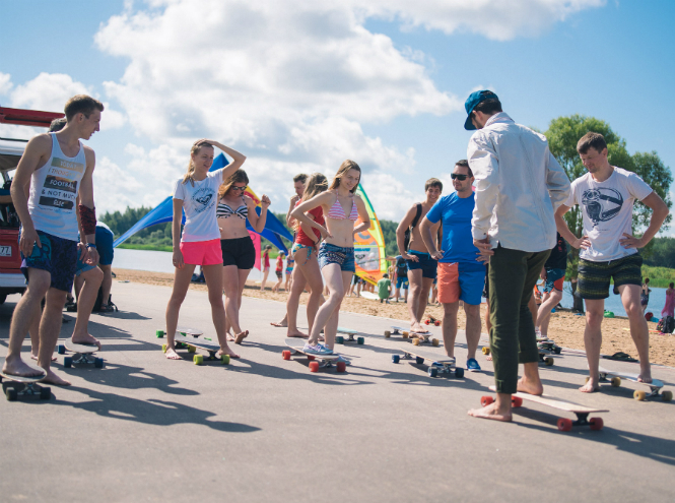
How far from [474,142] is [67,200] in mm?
3202

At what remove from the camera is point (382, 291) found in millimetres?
20594

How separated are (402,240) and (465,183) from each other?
1580 mm

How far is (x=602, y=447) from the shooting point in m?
3.45

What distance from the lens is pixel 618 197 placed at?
520 centimetres

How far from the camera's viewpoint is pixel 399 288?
22094 mm

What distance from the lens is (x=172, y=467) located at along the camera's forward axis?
2.78 m

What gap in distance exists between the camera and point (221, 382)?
488cm

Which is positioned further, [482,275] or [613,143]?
[613,143]

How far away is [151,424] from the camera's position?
3510mm

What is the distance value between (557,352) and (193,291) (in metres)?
12.6

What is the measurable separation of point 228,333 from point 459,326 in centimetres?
518

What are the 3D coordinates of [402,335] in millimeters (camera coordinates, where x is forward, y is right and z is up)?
(9000, 1040, -1349)

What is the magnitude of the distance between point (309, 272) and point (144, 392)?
2.83 meters

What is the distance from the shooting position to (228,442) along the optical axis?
3207 millimetres

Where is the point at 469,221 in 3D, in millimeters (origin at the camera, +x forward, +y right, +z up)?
(6215, 1459, 337)

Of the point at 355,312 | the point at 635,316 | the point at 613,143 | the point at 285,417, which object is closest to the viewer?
the point at 285,417

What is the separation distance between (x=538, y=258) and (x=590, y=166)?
169 centimetres

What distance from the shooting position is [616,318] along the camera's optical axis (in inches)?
726

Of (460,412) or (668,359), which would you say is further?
(668,359)

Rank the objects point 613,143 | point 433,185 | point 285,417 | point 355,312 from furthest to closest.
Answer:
point 613,143 > point 355,312 > point 433,185 > point 285,417

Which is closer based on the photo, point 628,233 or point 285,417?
point 285,417

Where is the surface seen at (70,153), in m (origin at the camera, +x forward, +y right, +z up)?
(4.53, -2.15, 0.78)
